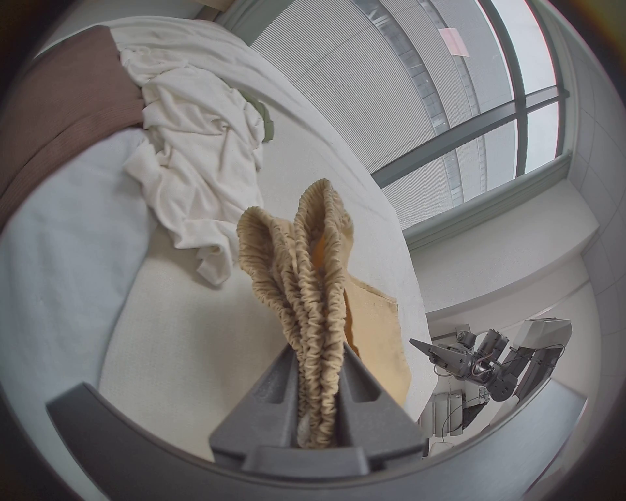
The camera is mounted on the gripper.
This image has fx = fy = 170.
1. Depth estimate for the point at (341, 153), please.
From the look of it, the point at (341, 153) is 66.7 centimetres from the camera.
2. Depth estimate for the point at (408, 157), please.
From the look of it, the point at (408, 157) is 115.2 centimetres from the camera.
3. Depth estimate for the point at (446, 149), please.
From the look of it, the point at (446, 149) is 95.3 centimetres from the camera.
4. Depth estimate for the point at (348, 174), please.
From the look of it, the point at (348, 174) is 59.0 centimetres from the camera.
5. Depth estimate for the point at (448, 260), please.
From the look of it, the point at (448, 260) is 155.8 centimetres from the camera.
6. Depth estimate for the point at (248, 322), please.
From the look of it, the point at (248, 322) is 14.5 centimetres from the camera.
